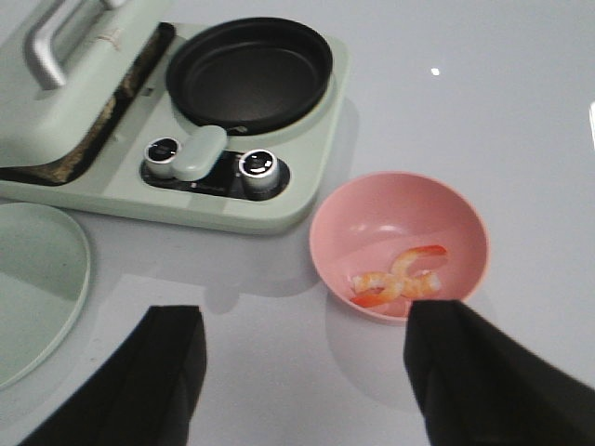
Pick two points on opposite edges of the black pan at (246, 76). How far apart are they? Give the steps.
Physical size ~ 15.9 cm
Opposite edges: (166, 79), (330, 73)
Size in the image = sqrt((330 - 166)**2 + (79 - 73)**2) = 164 px
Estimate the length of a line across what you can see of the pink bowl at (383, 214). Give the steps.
Physical size ~ 13.1 cm
Opposite edges: (318, 272), (477, 214)
Size in the image = sqrt((477 - 318)**2 + (272 - 214)**2) = 169 px
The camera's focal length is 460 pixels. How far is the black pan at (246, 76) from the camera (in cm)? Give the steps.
Depth = focal length * physical size / size in the image = 460 * 15.9 / 164 = 44.6 cm
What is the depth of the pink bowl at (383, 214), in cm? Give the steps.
Depth = focal length * physical size / size in the image = 460 * 13.1 / 169 = 35.7 cm
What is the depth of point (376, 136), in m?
0.489
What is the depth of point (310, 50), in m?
0.479
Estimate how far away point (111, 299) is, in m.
0.397
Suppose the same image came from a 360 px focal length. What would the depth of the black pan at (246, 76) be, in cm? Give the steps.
Depth = focal length * physical size / size in the image = 360 * 15.9 / 164 = 34.9 cm
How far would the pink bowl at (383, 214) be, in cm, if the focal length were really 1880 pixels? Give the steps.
Depth = focal length * physical size / size in the image = 1880 * 13.1 / 169 = 145.7 cm
